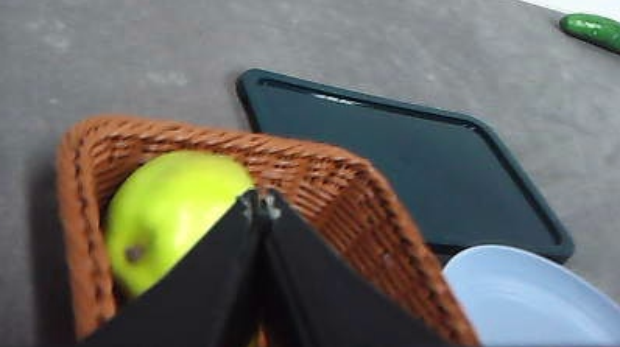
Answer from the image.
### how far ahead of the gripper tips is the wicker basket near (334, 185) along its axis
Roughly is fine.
25 cm

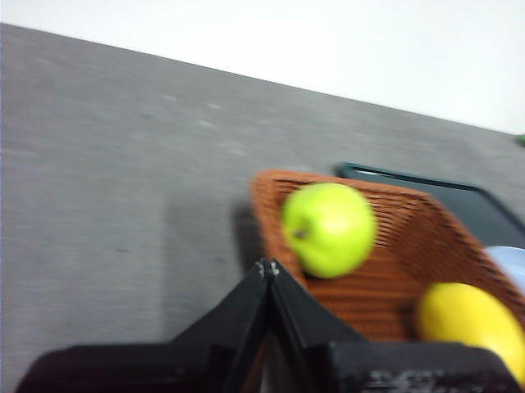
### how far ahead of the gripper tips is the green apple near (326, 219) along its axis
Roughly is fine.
12 cm

